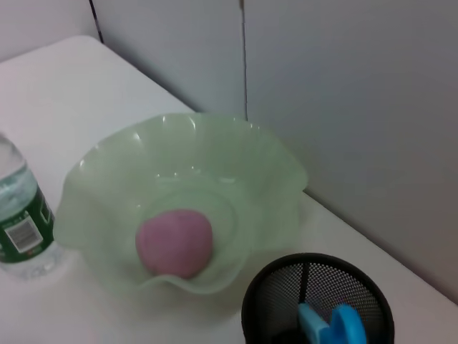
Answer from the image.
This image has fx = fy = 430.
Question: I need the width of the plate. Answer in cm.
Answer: Approx. 21.0 cm

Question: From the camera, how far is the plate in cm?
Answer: Approx. 41.8 cm

